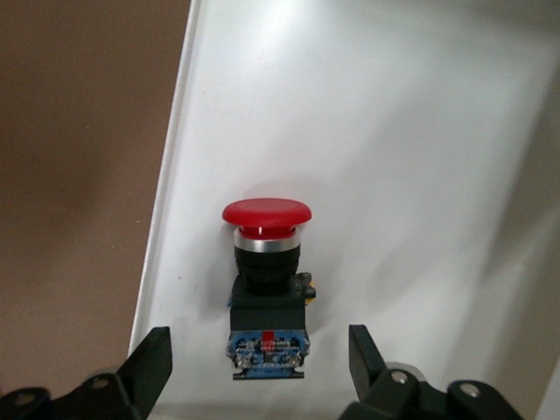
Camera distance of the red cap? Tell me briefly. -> I'd say 14.9 cm.
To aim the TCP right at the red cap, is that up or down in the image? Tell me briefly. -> The answer is up.
